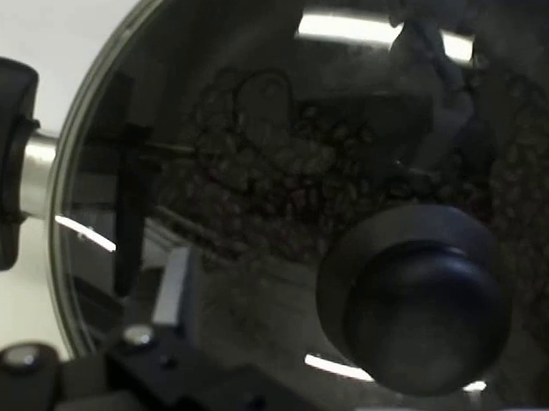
**Question:** How wide is the black knob @ x=414, y=295, for grasping purposes? Reply in plain English.
**Answer:** 5.5cm or so.

